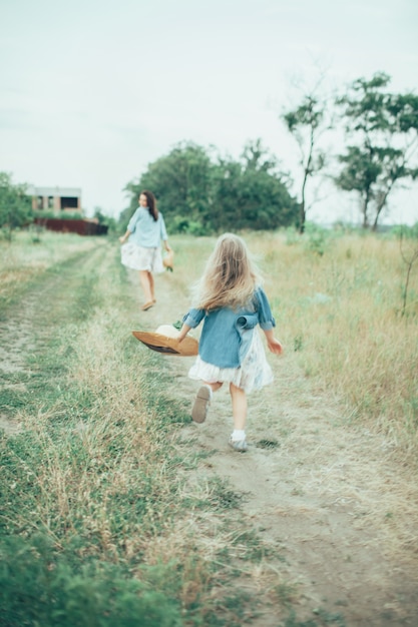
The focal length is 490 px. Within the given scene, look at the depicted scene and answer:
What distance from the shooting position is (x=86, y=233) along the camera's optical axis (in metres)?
51.3

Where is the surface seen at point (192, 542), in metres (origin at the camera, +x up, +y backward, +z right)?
(-1.17, -2.49, -0.08)

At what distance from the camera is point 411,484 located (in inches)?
128

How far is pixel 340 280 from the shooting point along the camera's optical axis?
9016 millimetres

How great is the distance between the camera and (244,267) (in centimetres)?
379

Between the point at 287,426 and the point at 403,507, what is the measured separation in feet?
4.59

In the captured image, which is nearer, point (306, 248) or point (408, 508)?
point (408, 508)

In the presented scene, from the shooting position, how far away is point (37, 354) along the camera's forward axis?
5.75 metres

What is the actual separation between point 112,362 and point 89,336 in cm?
131

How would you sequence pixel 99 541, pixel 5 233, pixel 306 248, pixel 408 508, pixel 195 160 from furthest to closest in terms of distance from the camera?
1. pixel 195 160
2. pixel 5 233
3. pixel 306 248
4. pixel 408 508
5. pixel 99 541

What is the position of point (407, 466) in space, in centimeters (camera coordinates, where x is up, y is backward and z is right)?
(-111, -354, 145)

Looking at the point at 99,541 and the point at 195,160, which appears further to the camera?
the point at 195,160

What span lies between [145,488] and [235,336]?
53.2 inches

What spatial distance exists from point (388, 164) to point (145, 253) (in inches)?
1123

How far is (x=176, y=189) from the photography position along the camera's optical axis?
49750mm

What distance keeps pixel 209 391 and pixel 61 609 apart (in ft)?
7.03

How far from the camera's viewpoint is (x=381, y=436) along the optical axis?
402cm

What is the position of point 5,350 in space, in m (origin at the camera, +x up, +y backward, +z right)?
(-0.44, -5.86, -2.45)

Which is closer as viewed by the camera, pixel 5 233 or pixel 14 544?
pixel 14 544

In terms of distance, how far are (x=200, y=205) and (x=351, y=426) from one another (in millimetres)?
34845

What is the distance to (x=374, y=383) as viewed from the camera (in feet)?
15.5

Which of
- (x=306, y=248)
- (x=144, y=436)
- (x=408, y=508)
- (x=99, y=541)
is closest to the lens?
(x=99, y=541)

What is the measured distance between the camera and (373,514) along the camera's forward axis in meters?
2.91
